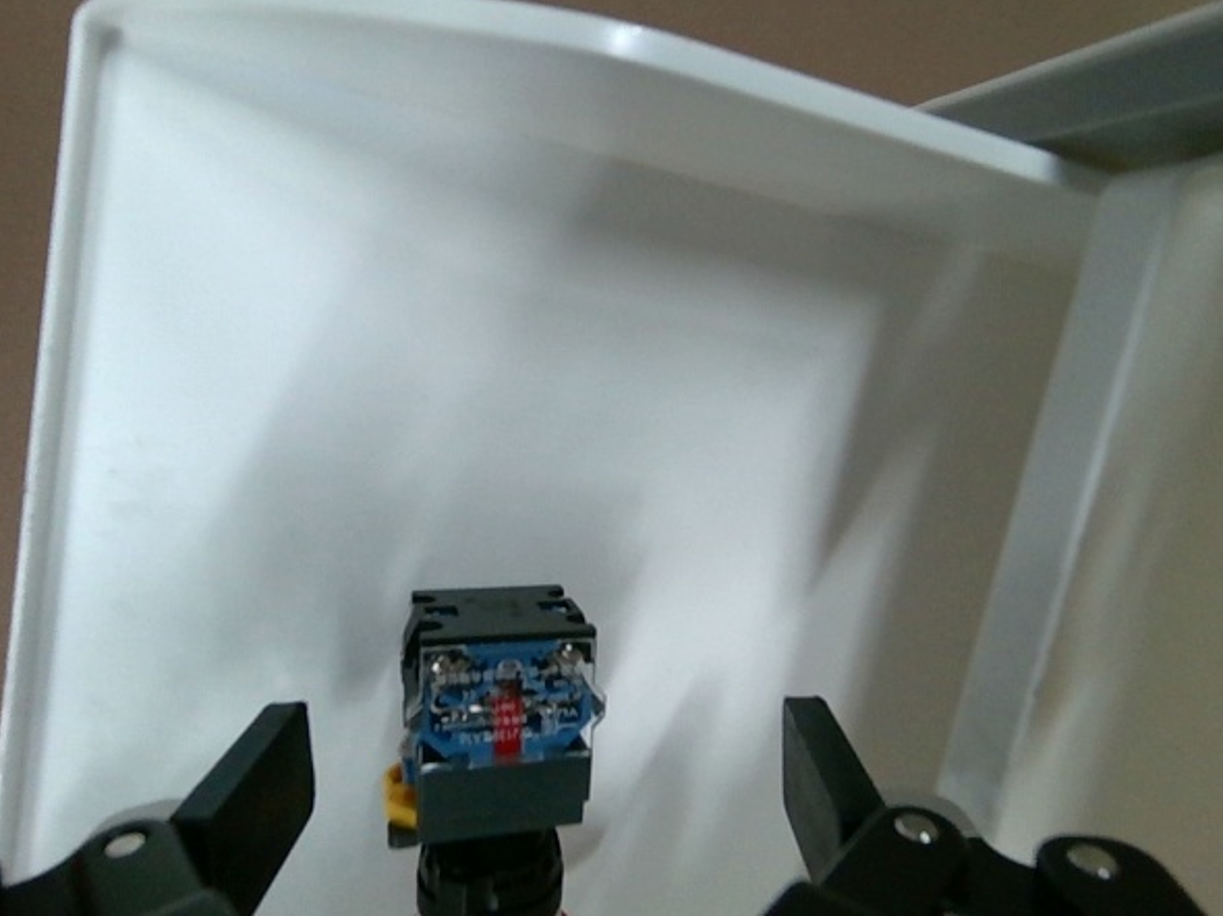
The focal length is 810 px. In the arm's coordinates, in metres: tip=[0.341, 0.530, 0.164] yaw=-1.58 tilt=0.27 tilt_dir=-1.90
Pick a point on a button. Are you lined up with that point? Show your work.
Button: at (502, 722)
Where the gripper would land: (546, 713)
Error right in the picture: about -0.011 m
Error up in the picture: about 0.009 m
Picture right, in the arm's axes = (cos(yaw), sin(yaw)) = (cos(-1.58), sin(-1.58)) = (-0.009, -1.000)
Picture up, in the arm's axes = (-sin(yaw), cos(yaw)) = (1.000, -0.009)
Move = error right * picture right + error up * picture up = -0.011 * (-0.009, -1.000) + 0.009 * (1.000, -0.009) = (0.009, 0.011) m
New position = tip + move = (0.341, 0.530) + (0.009, 0.011) = (0.350, 0.541) m
Distance to move = sqrt(0.009^2 + 0.011^2) = 0.014 m
Lined up (within 0.02 m)? 0.014 < 0.02, so yes
